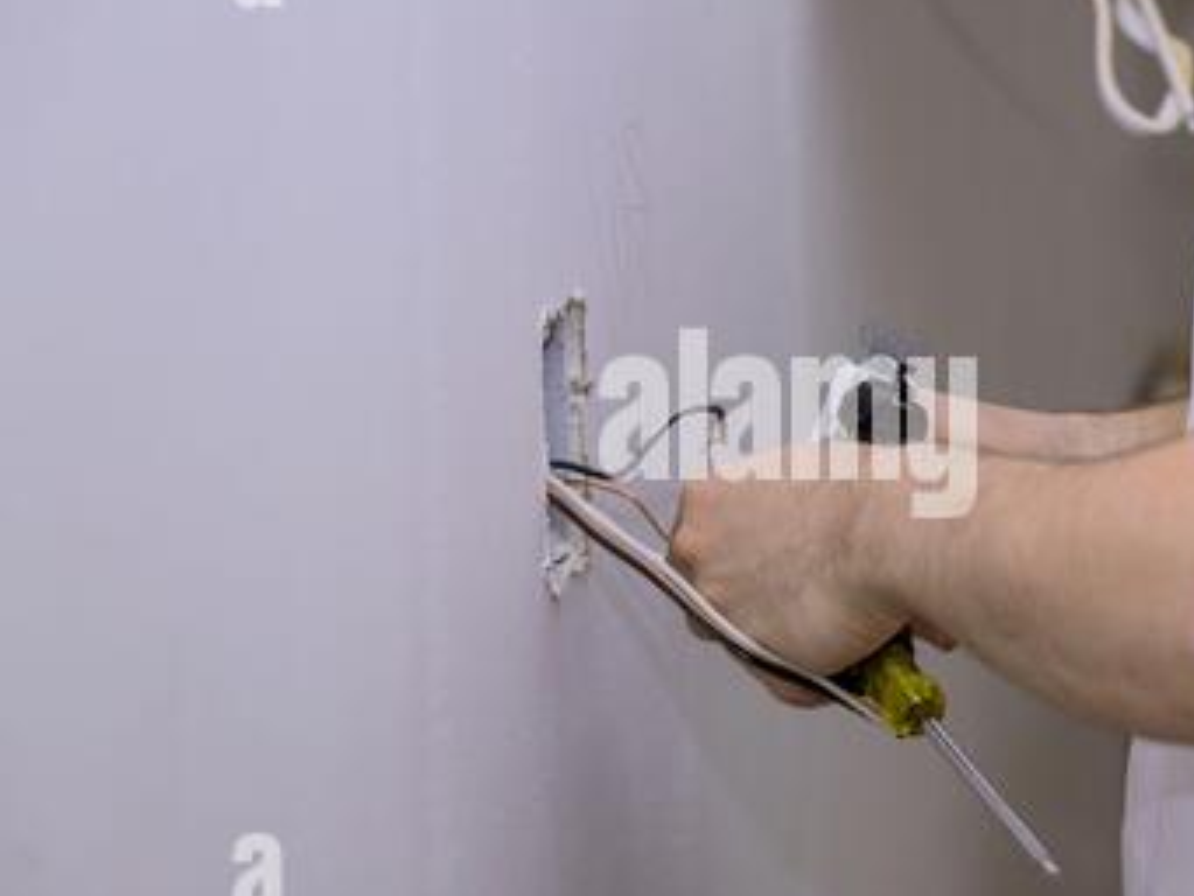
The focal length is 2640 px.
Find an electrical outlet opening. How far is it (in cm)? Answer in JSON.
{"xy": [565, 432], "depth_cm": 118.3}
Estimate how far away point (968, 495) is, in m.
1.05
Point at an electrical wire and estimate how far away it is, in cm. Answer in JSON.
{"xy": [695, 600], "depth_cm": 113.7}
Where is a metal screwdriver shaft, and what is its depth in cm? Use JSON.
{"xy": [989, 796], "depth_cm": 111.0}
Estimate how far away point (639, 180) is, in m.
1.25
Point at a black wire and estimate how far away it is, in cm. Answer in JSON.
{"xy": [649, 442], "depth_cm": 127.9}
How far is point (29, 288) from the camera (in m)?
0.90
